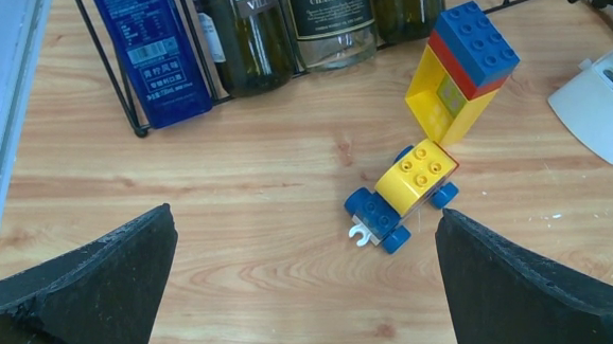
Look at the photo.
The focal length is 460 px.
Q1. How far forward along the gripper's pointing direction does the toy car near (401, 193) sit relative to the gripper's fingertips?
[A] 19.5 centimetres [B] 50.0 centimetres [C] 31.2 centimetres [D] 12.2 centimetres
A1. [D] 12.2 centimetres

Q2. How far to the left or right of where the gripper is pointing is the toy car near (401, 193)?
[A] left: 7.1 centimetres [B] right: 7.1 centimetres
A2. [B] right: 7.1 centimetres

